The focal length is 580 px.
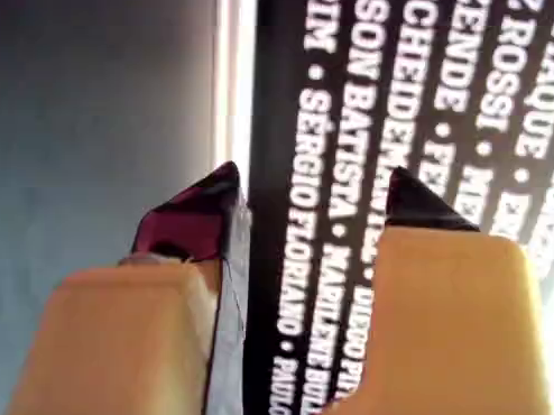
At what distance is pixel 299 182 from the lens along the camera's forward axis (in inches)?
25.51

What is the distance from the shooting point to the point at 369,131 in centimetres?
59.9

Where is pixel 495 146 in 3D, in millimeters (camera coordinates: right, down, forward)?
(218, -61, 572)

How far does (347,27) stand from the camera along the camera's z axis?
557 millimetres

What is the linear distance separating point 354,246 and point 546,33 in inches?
11.62

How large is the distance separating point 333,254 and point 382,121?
17.3 centimetres

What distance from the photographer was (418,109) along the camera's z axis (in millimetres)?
575

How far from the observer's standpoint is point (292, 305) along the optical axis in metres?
0.73

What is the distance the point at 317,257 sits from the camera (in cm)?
68.9

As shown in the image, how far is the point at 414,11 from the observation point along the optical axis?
0.54 metres

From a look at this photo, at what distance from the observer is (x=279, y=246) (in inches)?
27.38

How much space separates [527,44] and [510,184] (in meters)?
0.14

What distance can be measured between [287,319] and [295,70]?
1.058ft

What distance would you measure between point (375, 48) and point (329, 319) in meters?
0.34

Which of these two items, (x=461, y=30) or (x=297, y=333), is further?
(x=297, y=333)

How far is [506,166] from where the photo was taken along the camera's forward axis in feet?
1.90

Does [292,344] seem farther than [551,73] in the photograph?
Yes

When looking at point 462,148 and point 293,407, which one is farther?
point 293,407

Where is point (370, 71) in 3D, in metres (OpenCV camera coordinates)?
(0.091, -0.133, 0.570)

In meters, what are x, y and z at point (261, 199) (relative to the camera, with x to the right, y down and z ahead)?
(-0.017, -0.009, 0.670)
